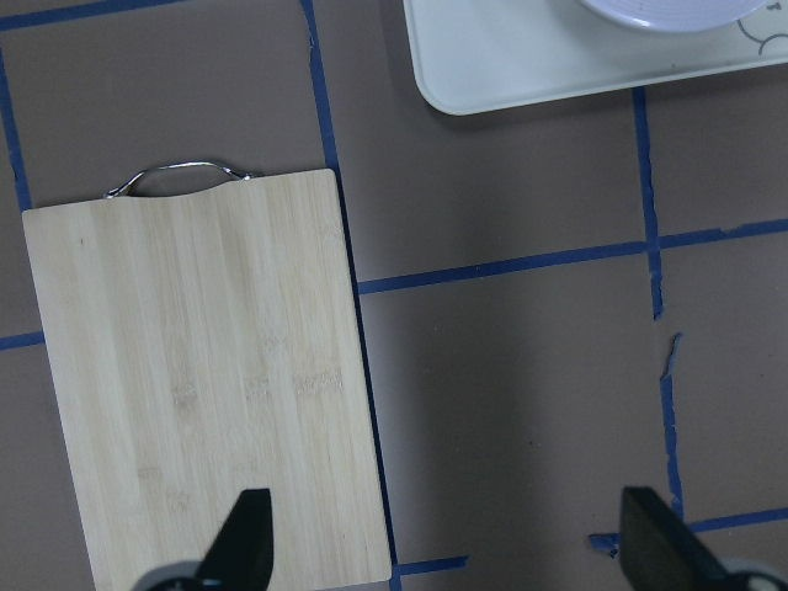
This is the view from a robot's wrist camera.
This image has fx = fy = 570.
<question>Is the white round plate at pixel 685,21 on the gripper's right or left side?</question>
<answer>It's right for the white round plate at pixel 685,21.</answer>
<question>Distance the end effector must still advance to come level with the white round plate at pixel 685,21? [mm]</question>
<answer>Something like 285 mm.</answer>
